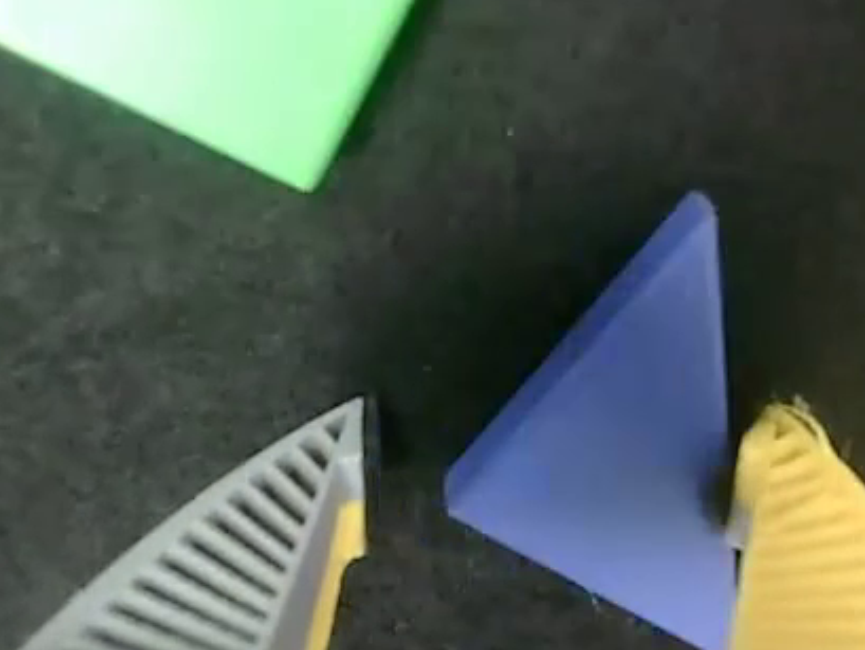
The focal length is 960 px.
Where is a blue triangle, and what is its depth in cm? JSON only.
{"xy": [591, 471], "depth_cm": 11.0}
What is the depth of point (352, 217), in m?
0.103
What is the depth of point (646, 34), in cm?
9.5
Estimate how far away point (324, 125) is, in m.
0.089
